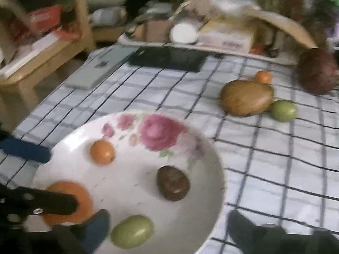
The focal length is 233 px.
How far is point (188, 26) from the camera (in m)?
0.41
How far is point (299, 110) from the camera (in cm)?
29.9
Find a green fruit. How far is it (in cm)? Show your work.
Location: (132, 231)
Endpoints: (124, 219), (140, 245)
Size in the image = sqrt((140 - 124)**2 + (245 - 219)**2) = 31 px
Actual size ~ 2.6 cm
Depth = focal length * actual size / size in the image = 233 * 2.6 / 31 = 19.5 cm
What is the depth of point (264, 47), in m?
0.41
